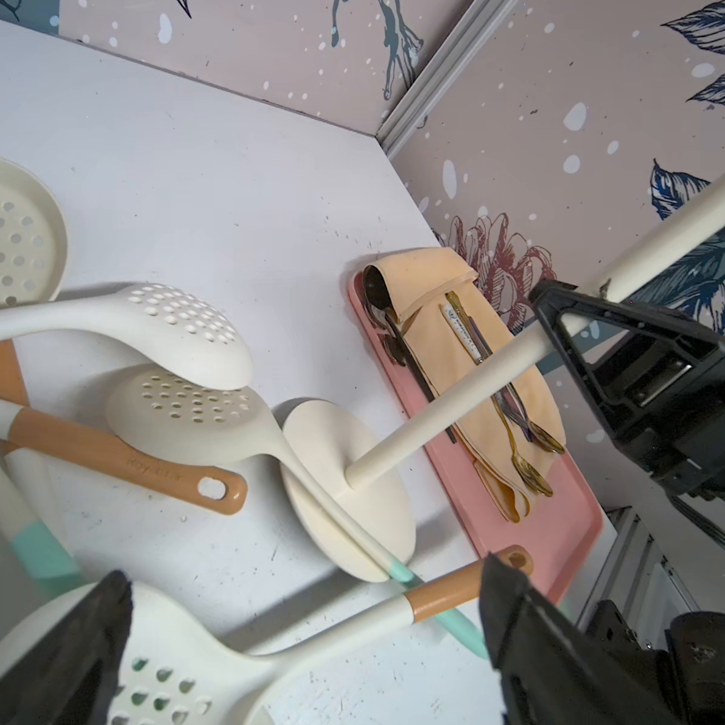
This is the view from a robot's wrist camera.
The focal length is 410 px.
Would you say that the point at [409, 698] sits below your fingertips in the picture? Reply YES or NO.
YES
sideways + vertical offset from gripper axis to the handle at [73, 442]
left 4.7 inches / down 1.8 inches
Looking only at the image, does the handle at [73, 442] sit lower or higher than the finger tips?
higher
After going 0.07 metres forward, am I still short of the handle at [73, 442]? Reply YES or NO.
YES
